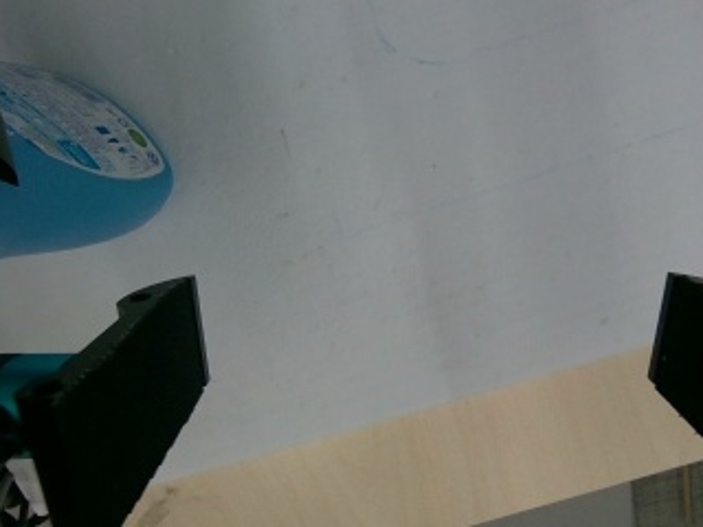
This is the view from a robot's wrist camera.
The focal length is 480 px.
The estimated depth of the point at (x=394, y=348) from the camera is 29 centimetres.
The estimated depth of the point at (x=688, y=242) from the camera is 27 centimetres.
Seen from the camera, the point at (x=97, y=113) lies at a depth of 23 centimetres.
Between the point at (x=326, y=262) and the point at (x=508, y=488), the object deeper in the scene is the point at (x=508, y=488).
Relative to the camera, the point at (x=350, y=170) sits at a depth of 27 centimetres.
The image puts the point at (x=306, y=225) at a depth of 27 centimetres.
